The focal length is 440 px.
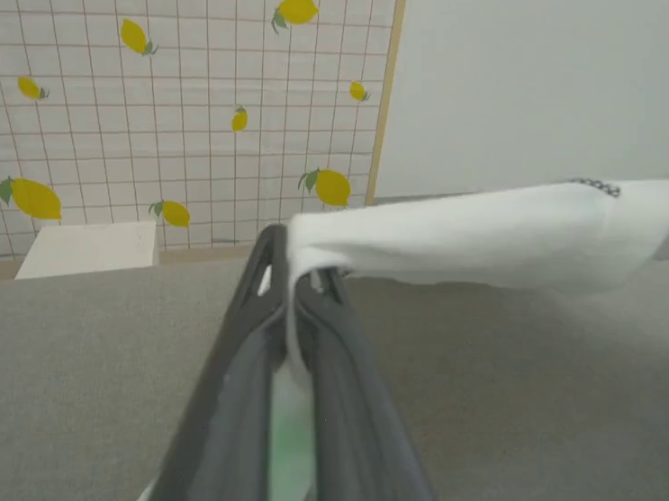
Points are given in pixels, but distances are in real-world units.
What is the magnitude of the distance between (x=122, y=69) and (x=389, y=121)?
0.656 metres

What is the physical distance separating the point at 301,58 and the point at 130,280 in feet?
1.895

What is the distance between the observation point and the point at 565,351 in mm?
360

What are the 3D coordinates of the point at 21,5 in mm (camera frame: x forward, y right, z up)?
(595, -491, 385)

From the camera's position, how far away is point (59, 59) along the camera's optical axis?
0.656 meters

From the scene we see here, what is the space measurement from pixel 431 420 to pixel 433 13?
98.2cm

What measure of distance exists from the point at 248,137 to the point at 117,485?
0.708 metres

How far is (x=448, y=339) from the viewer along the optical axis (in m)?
0.353

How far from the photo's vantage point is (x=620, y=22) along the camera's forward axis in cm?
118.7

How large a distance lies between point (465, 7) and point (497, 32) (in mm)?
115

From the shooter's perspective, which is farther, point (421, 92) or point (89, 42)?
point (421, 92)

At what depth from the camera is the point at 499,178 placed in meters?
1.309

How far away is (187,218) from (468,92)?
2.554 ft

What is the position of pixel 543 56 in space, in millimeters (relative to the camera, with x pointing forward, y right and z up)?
(1165, 540, 506)

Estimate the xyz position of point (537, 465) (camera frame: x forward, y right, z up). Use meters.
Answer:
(0.274, 0.114, -0.121)

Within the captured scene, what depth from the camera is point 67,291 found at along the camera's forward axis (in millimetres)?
353

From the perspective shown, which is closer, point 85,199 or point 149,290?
point 149,290

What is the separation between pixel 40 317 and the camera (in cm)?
32.1

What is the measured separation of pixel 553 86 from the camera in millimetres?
1226

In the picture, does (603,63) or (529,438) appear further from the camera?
(603,63)

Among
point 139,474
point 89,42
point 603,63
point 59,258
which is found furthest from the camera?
point 603,63

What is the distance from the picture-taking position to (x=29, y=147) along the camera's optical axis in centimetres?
71.6

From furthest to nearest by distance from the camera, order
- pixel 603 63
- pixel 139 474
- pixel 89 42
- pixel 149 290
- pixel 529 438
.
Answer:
pixel 603 63, pixel 89 42, pixel 149 290, pixel 529 438, pixel 139 474
